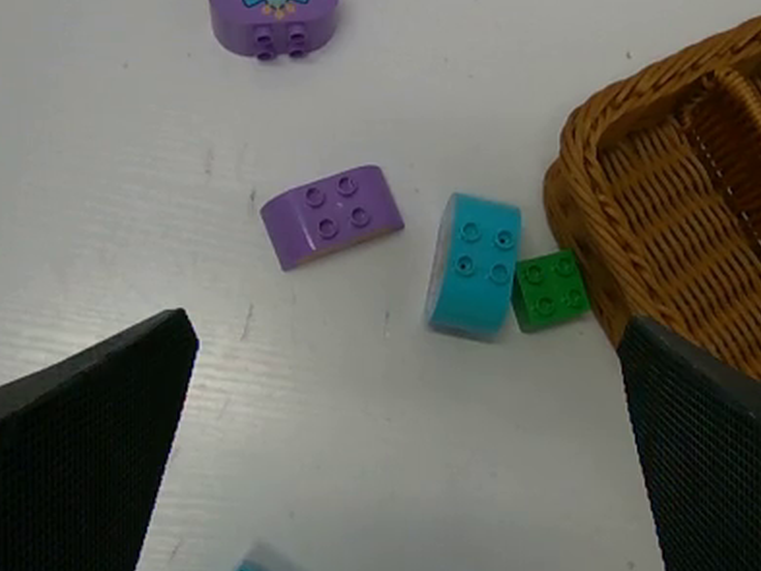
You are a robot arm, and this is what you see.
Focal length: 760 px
Sweeping left in the camera image, does the gripper travel away from or toward the green brick at (552, 289)?

away from

To set a sponge in the opposite half of the image from the green brick at (552, 289), should the robot put it in the left or right half?

left

